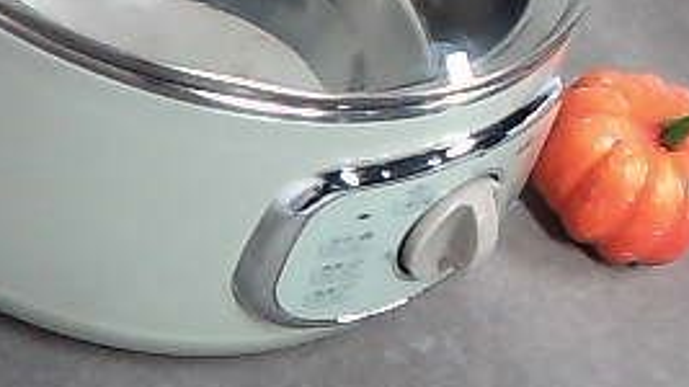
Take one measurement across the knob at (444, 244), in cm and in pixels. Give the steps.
Real span ≈ 3.6 cm
Endpoints: (412, 277), (498, 191)
Apparent span = sqrt((498 - 412)^2 + (277 - 191)^2) = 122 px
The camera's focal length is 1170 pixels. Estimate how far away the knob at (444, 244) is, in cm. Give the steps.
Distance from the camera = focal length * real span / apparent span = 1170 * 3.6 / 122 = 34.5 cm
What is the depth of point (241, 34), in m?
0.482
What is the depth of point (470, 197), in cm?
33.9
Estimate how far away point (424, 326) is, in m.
0.443
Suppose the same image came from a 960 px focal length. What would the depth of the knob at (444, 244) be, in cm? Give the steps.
Distance from the camera = focal length * real span / apparent span = 960 * 3.6 / 122 = 28.3 cm
